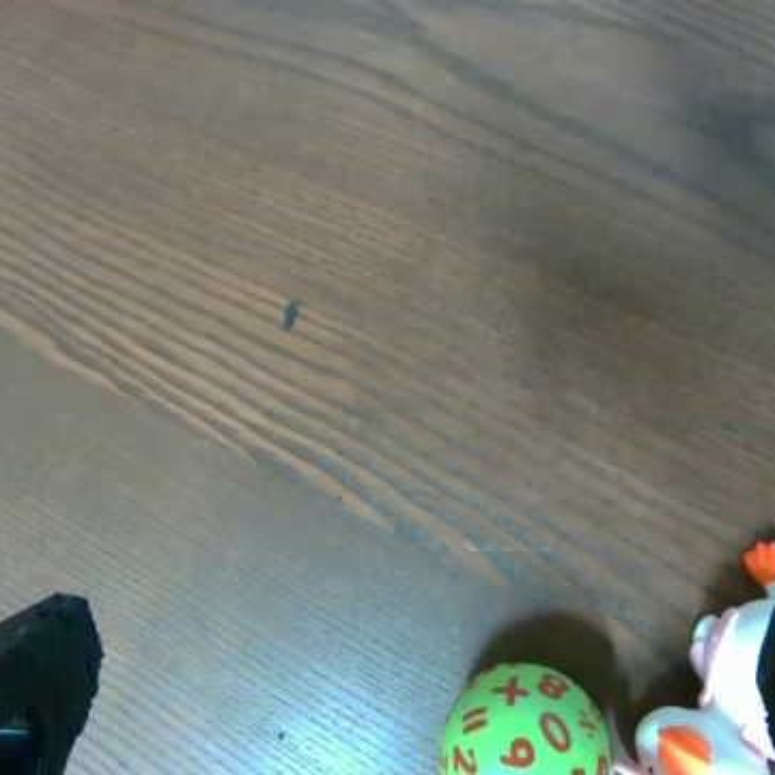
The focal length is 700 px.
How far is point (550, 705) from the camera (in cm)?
25.7
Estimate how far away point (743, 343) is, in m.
0.33
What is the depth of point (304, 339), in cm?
35.3
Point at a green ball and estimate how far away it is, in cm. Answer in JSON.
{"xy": [524, 728], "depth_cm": 25.1}
